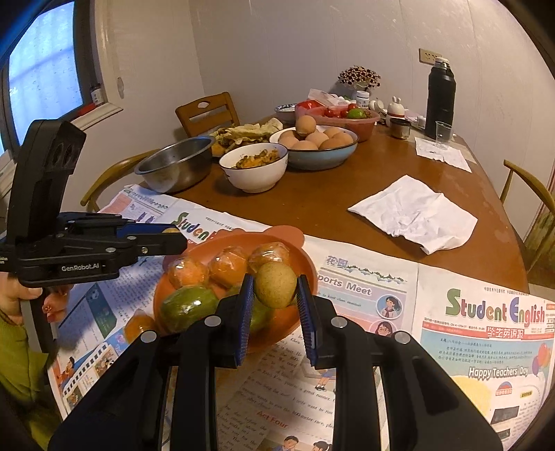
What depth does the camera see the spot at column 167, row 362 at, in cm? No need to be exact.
about 6 cm

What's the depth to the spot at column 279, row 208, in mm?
about 311 mm

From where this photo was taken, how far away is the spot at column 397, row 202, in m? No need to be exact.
about 0.28 m

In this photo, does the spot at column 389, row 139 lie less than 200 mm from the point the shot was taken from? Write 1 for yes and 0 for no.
0

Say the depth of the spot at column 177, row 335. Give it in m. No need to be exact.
about 0.07 m

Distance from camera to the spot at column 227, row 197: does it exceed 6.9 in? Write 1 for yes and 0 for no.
1

